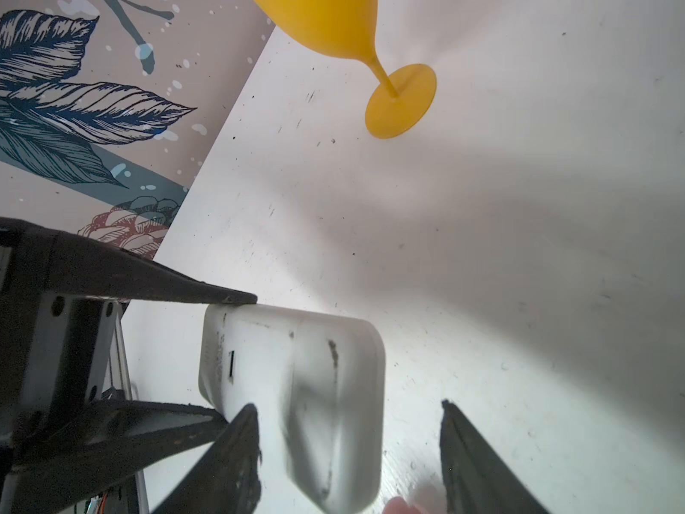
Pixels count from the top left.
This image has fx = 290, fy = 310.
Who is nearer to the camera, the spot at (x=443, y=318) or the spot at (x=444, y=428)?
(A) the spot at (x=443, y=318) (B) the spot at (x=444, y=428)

(B)

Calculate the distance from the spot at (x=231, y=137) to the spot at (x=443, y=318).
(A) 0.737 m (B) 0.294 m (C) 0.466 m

(C)

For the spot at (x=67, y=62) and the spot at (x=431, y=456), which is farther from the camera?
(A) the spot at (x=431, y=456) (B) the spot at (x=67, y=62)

(B)

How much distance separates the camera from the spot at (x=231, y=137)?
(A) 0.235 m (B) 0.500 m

(B)

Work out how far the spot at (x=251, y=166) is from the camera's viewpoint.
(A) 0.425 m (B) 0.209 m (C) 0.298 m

(A)

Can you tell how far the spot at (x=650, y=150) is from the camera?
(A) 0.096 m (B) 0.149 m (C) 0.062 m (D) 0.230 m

(B)

